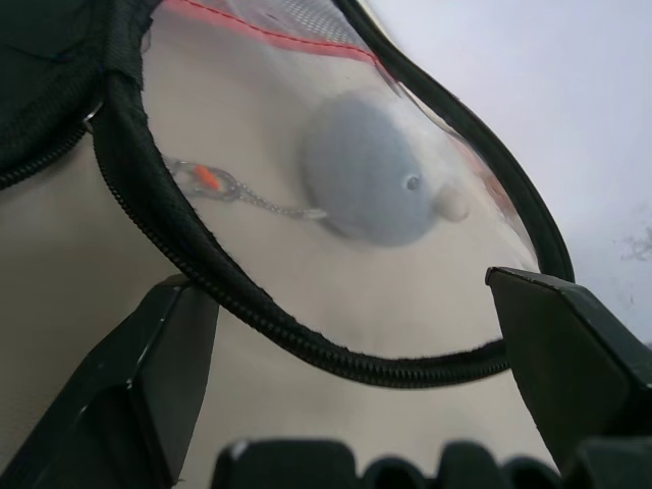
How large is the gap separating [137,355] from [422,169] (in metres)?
0.173

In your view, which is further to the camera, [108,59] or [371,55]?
[371,55]

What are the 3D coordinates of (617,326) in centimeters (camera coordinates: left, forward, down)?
(-4.9, 6.6, 1.3)

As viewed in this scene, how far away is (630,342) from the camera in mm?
63

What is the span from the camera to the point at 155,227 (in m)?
0.082

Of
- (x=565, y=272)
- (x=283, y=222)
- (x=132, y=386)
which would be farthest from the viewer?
(x=283, y=222)

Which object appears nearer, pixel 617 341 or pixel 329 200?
pixel 617 341

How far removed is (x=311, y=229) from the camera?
18.6cm

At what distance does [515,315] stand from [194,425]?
0.072 meters

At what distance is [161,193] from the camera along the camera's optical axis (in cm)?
8.2

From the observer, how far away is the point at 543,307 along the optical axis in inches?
3.08

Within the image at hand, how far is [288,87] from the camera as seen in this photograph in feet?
0.647

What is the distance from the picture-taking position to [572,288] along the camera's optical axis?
0.249 feet

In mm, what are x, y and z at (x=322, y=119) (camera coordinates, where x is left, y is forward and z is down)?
(1, 200, -64)

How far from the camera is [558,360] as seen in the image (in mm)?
72

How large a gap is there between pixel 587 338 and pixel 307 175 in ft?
0.473

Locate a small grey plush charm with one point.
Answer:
(373, 184)

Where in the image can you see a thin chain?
(245, 195)
